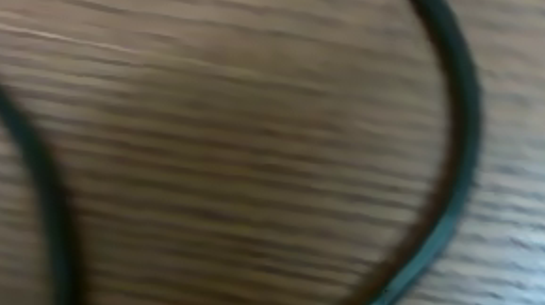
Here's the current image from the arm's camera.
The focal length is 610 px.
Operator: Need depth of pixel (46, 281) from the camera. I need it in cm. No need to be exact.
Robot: 13 cm
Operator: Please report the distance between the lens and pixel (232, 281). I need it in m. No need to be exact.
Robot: 0.12 m
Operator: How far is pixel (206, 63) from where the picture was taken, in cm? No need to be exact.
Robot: 13 cm
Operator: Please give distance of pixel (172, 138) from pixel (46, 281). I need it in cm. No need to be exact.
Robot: 4 cm
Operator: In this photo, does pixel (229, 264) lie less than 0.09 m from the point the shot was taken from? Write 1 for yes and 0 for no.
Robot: 0
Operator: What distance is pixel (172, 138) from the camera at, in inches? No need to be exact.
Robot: 5 in
